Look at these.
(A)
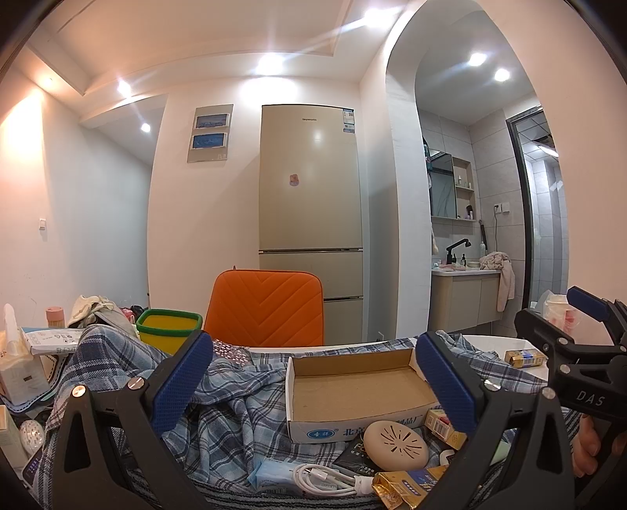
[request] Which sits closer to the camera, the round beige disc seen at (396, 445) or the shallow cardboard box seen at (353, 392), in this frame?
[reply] The round beige disc.
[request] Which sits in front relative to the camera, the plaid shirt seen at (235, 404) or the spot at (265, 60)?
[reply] The plaid shirt seen at (235, 404).
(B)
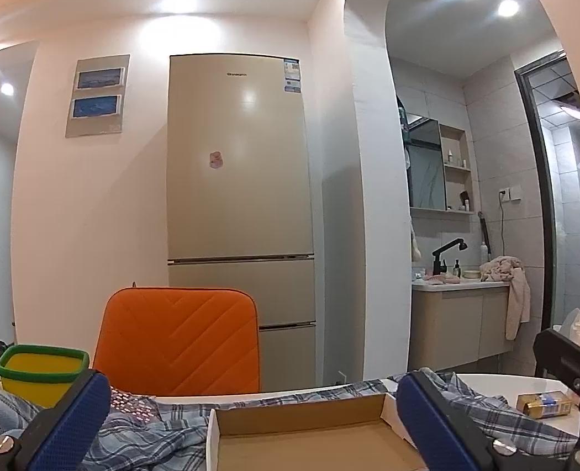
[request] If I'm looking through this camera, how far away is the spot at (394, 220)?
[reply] Roughly 145 centimeters.
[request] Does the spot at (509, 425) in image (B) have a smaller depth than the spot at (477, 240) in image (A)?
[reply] Yes.
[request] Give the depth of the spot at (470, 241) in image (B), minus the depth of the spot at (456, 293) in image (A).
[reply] 70 centimeters.
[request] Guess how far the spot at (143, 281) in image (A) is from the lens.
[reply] Roughly 284 centimeters.
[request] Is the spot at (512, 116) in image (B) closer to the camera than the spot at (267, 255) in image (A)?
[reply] No.
